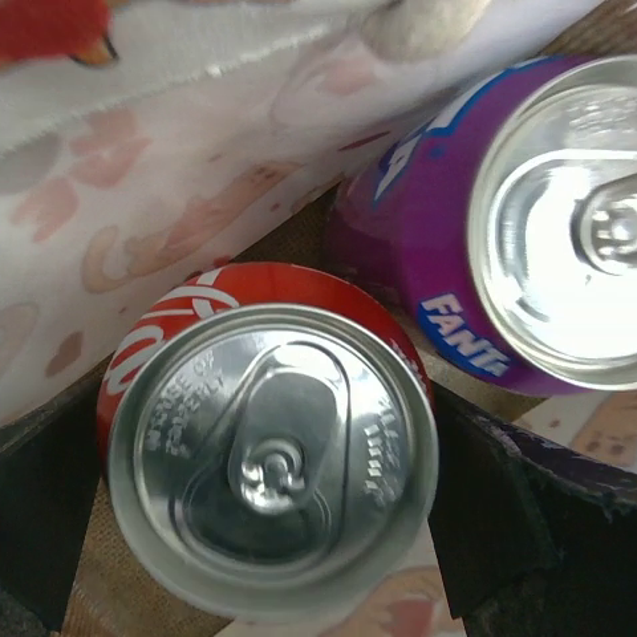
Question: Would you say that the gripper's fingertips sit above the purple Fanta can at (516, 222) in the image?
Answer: no

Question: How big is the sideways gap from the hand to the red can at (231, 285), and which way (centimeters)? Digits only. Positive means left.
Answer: 0.4

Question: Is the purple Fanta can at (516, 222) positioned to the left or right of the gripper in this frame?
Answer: right

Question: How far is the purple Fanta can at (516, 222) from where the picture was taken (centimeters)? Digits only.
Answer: 8.6

